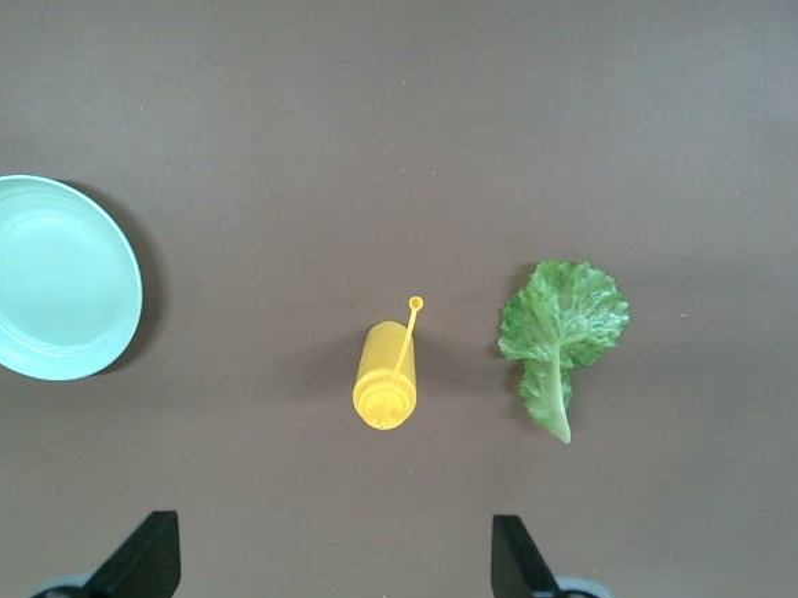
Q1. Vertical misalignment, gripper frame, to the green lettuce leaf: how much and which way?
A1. up 1.4 inches

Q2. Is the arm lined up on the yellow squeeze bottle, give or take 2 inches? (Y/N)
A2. Y

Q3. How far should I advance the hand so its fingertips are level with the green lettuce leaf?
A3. ~13.5 inches

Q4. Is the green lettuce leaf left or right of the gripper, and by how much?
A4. right 7.8 inches

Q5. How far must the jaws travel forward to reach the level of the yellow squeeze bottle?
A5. ~8.8 inches

